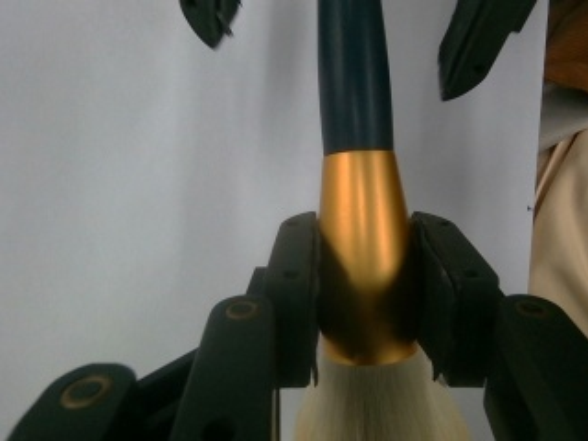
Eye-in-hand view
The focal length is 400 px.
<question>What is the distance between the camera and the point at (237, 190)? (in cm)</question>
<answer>15.8 cm</answer>
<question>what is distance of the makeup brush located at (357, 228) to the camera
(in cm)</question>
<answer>7.2 cm</answer>
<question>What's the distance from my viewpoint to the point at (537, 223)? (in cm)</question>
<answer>22.4 cm</answer>
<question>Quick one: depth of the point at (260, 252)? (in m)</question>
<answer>0.156 m</answer>
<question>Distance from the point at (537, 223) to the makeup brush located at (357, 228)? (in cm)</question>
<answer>20.1 cm</answer>
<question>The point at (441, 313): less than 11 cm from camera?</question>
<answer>yes</answer>
